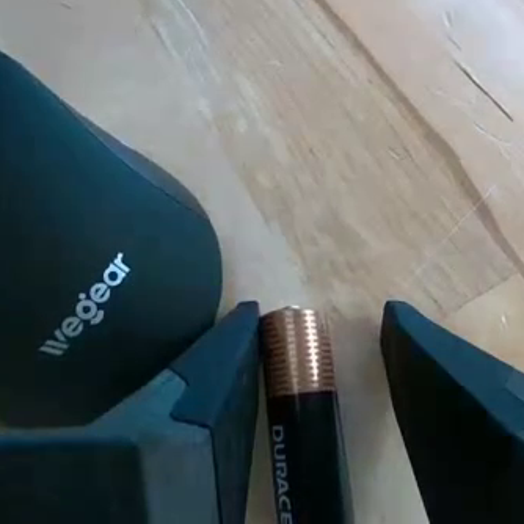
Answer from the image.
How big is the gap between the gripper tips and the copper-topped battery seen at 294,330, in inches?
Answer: 0.5 inches
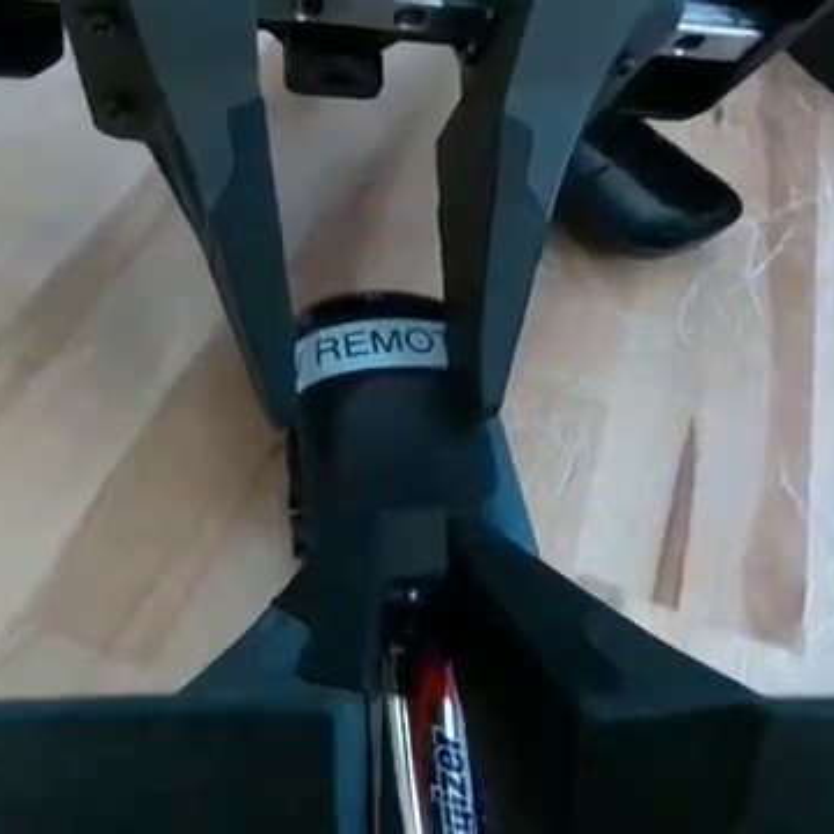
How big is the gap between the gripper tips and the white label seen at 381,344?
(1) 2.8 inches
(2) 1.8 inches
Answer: (2)
